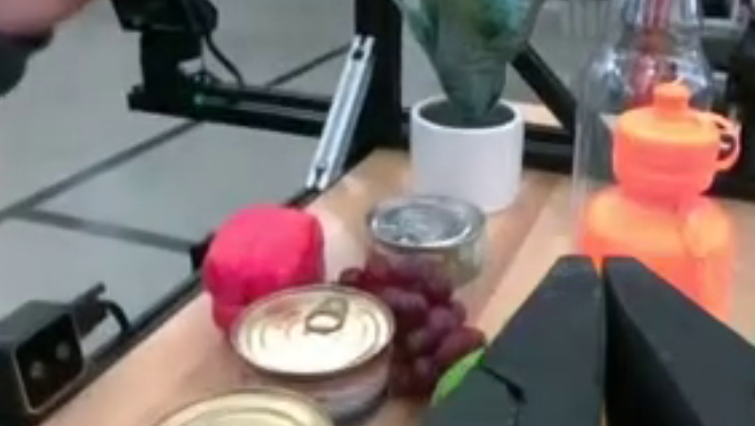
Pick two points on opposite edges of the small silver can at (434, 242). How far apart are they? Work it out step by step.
True span ≈ 7.5 cm
Edge pixels: (373, 242), (483, 242)
Span in pixels = 483 − 373 = 110 px
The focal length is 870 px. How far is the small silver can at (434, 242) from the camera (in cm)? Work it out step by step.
Distance = focal length × true span ÷ span in pixels = 870 × 7.5 ÷ 110 = 59.3 cm
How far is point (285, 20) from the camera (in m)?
3.935
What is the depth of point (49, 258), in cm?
217.6
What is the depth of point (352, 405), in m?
0.446
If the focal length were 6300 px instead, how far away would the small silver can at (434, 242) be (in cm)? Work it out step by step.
Distance = focal length × true span ÷ span in pixels = 6300 × 7.5 ÷ 110 = 429.5 cm
